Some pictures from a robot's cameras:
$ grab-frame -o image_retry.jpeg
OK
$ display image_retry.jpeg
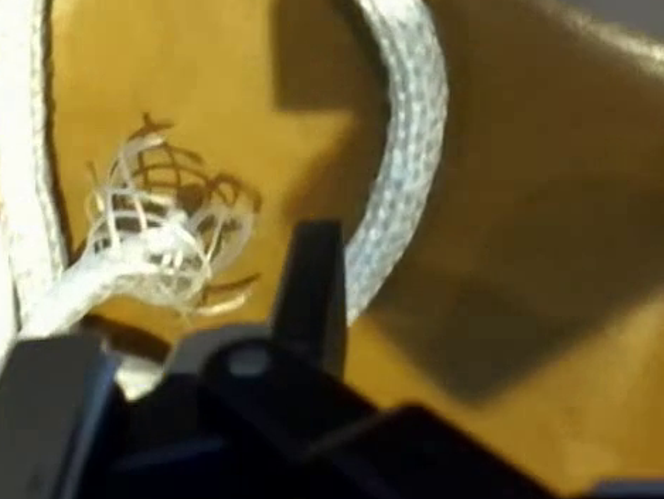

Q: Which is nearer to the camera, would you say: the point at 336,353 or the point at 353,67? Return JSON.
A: {"estimate": "point at 336,353"}
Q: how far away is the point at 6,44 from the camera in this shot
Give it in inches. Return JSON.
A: {"estimate_in": 10.3}
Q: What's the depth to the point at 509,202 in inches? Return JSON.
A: {"estimate_in": 10.3}
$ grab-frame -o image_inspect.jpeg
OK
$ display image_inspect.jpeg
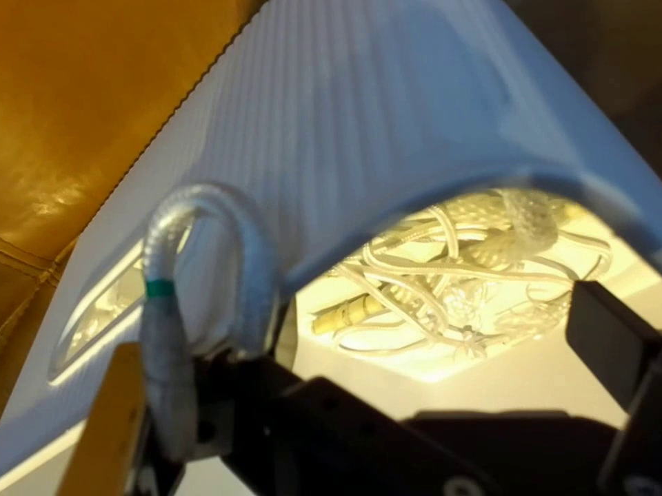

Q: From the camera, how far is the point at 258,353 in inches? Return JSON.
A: {"estimate_in": 4.5}
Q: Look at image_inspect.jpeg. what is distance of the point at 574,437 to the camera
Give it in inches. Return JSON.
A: {"estimate_in": 3.5}
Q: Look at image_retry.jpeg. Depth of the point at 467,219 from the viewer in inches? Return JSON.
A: {"estimate_in": 10.5}
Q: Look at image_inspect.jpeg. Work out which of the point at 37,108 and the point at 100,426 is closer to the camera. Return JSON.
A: {"estimate": "point at 100,426"}
